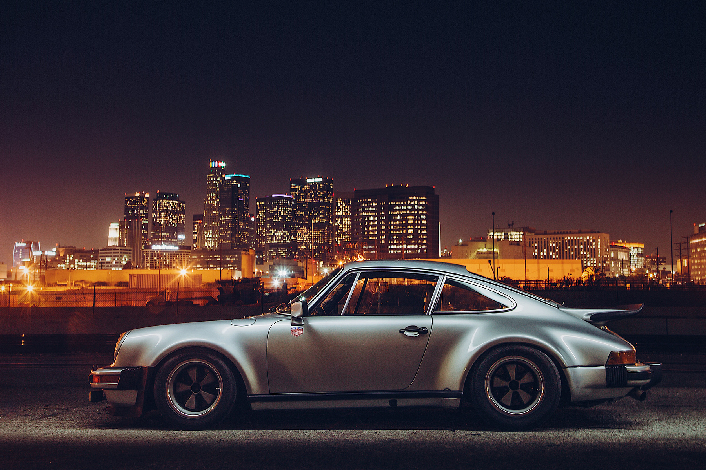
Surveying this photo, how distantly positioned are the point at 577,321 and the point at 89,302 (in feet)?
200

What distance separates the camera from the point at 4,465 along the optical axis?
384 cm

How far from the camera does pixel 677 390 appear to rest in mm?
6387

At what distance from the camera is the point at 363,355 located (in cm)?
462

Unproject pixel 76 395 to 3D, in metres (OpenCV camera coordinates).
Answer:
(-3.33, 1.94, 6.37)

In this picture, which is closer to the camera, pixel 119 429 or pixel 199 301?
pixel 119 429

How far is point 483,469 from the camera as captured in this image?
3.63m

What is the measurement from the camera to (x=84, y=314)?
90.4ft

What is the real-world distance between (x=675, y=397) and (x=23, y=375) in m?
8.84

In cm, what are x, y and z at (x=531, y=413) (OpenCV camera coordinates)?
(155, 155, 459)

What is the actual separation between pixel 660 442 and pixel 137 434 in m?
4.39

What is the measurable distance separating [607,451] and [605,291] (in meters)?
35.8

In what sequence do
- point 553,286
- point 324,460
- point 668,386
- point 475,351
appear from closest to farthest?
point 324,460 < point 475,351 < point 668,386 < point 553,286

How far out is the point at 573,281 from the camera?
57.0 metres

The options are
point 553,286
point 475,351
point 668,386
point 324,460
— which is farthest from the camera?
point 553,286

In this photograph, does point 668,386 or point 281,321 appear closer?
point 281,321

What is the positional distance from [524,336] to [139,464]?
325cm

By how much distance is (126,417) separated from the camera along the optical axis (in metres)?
5.26

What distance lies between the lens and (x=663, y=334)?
585 inches

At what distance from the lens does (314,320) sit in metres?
4.73

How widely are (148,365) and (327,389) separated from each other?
1.61 metres

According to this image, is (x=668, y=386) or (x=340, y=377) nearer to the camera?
(x=340, y=377)

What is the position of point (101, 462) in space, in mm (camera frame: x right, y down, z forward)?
(-1847, 1674, 3877)
